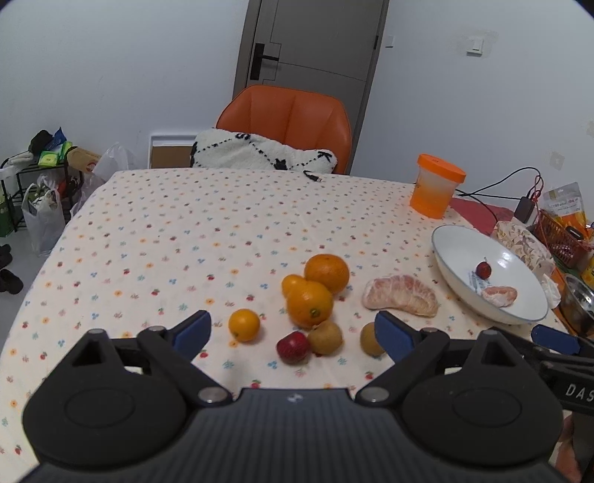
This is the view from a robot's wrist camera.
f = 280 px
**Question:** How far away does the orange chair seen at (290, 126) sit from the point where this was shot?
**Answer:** 93.4 cm

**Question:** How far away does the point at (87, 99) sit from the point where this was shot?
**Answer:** 113.2 cm

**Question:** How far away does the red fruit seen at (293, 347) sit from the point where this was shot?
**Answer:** 19.0 cm

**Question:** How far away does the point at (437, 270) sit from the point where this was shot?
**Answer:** 34.1 cm

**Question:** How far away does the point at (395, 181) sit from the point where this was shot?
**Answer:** 146.5 cm

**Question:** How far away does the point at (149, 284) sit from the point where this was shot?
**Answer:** 23.5 cm

